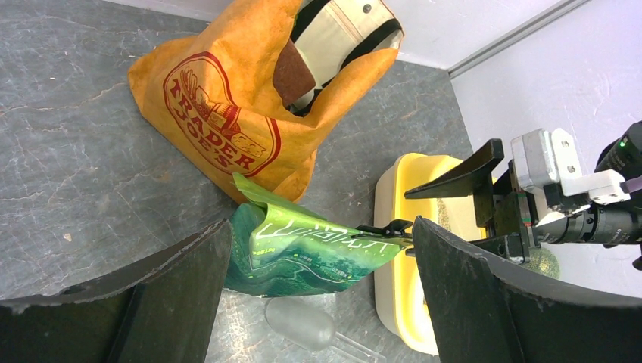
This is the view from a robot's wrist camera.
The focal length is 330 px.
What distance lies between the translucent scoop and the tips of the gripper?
~15.6 inches

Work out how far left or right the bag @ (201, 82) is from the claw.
4.6 inches left

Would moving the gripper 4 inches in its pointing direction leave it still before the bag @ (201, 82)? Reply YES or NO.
YES

